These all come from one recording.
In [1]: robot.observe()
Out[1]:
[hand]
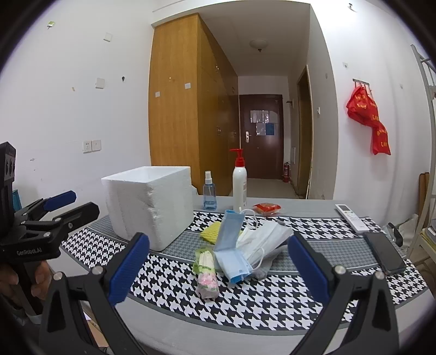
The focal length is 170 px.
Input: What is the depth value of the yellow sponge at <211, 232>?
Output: That's 0.392 m.
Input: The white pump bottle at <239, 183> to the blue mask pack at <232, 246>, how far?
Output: I'd say 0.207 m.
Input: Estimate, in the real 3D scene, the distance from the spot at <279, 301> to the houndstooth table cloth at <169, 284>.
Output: Roughly 0.185 m.
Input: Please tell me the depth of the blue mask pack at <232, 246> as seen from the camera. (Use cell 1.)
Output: It's about 0.319 m away.
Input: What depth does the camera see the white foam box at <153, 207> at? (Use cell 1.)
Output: Approximately 0.310 m.
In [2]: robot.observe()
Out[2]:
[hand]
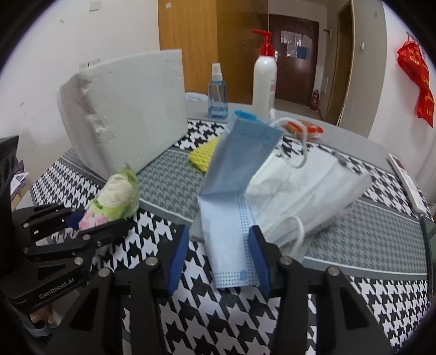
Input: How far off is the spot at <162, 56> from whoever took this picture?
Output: About 0.170 m from the camera.
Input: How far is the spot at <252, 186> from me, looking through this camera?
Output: 0.167 m.
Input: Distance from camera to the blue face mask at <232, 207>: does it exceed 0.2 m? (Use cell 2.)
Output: no
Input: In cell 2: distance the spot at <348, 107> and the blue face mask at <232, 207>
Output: I get 1.933 m.
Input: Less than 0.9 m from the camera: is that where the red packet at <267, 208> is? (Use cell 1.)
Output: yes
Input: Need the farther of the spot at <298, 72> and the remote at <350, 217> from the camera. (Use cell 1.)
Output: the spot at <298, 72>
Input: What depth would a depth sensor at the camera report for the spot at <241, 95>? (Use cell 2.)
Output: Depth: 1.819 m.
